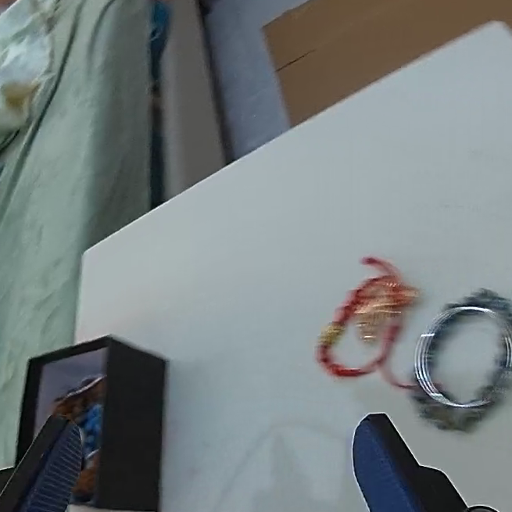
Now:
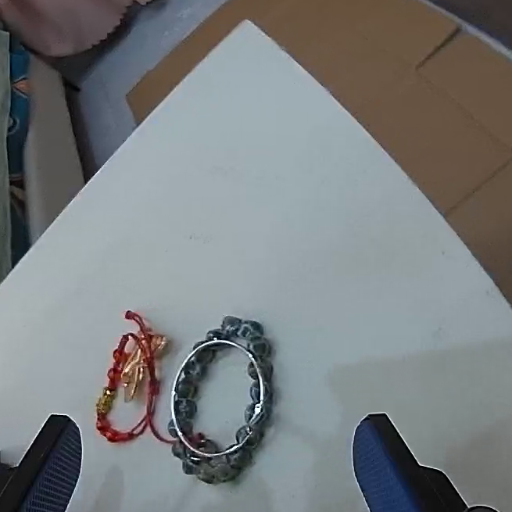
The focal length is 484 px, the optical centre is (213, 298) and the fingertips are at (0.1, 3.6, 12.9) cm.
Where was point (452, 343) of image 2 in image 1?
out of view
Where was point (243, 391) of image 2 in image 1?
[488, 356]
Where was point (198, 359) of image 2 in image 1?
[451, 319]
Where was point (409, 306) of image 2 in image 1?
out of view
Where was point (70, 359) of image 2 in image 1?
[285, 286]
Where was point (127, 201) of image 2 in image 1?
[366, 151]
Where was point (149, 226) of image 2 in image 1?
[394, 182]
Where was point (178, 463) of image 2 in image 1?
[411, 406]
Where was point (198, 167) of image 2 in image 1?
[451, 144]
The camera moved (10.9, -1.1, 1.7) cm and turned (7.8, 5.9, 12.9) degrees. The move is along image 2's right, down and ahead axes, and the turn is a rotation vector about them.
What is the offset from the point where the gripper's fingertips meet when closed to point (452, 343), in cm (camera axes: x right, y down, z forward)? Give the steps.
In image 1: out of view, so can't triangulate
Estimated depth ≈ 15.2 cm
Right of the camera ≈ 8.3 cm
Down from the camera ≈ 1.6 cm
Offset = (right, down, depth) − fingertips = (8.3, 1.6, 15.2) − (0.1, 3.6, 12.9) = (8.2, -2.0, 2.3) cm
Would the fingertips close on that exact spot? no
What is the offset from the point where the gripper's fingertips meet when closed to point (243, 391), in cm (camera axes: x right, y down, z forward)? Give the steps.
In image 1: (488, 356)
Lens distortion: too large to triangulate
Estimated depth ≈ 20.8 cm
Right of the camera = (x − centre x) × depth / focal length = (243 − 213) × 20.8 / 484 = 1.3 cm
Down from the camera = (y − centre y) × depth / focal length = (391 − 298) × 20.8 / 484 = 4.0 cm
Offset = (right, down, depth) − fingertips = (1.3, 4.0, 20.8) − (0.1, 3.6, 12.9) = (1.2, 0.4, 7.9) cm
Would the fingertips close on that exact spot? no
